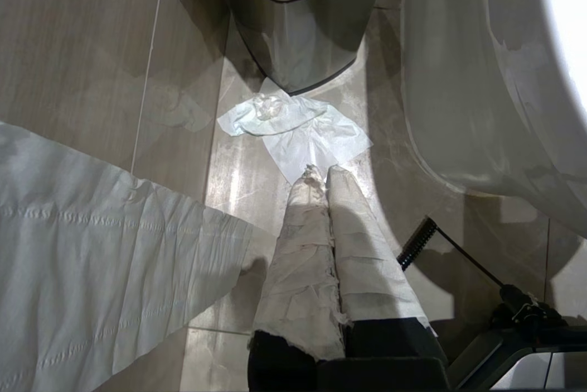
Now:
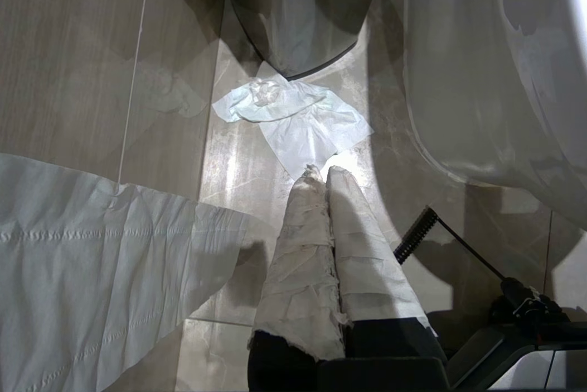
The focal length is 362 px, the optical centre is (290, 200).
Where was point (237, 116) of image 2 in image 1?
[241, 130]
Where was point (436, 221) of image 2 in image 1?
[436, 231]
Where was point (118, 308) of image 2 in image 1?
[133, 296]
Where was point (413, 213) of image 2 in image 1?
[412, 222]
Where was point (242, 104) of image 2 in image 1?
[246, 119]
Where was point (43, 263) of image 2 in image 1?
[73, 242]
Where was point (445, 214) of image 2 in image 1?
[444, 224]
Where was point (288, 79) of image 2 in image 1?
[290, 94]
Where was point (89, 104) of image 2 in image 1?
[104, 114]
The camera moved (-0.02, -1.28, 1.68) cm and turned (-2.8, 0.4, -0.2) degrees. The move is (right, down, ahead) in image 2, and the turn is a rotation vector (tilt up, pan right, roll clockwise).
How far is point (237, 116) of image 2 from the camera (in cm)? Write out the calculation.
Same point in image 1: (241, 130)
Lens distortion: small
With the camera's turn undone = (241, 130) rotated by (2.8, -0.4, 0.2) degrees = (238, 111)
Disparity in y = 111 - 116 = -5 px, too small to triangulate
Depth by eye ≈ 64.6 cm
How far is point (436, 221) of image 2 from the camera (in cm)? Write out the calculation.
Same point in image 1: (436, 231)
Lens distortion: small
With the camera's turn undone = (436, 231) rotated by (2.8, -0.4, 0.2) degrees = (433, 214)
Disparity in y = 214 - 221 = -7 px, too small to triangulate
Depth by eye ≈ 64.5 cm
